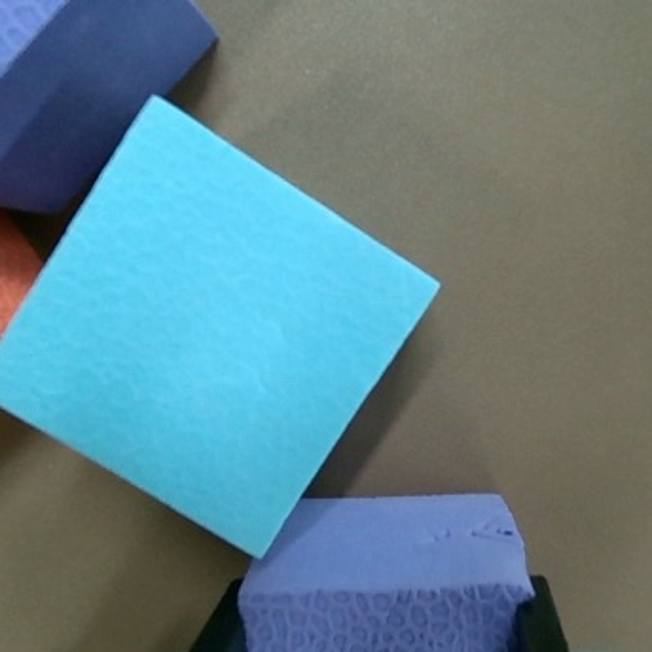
Query: If I nudge the purple block at (x=8, y=19) closer to the blue block at (x=211, y=323), which way does it travel in the photo, right or left?
Result: right
Query: If the column index for the purple block at (x=8, y=19) were accidentally copied from the blue block at (x=211, y=323), would it be too large or too small, with columns numbered left to right?
Result: too large
Query: Trimming the image upward from its lower edge, which of the purple block at (x=8, y=19) or the blue block at (x=211, y=323) is the last to be trimmed off?
Result: the purple block
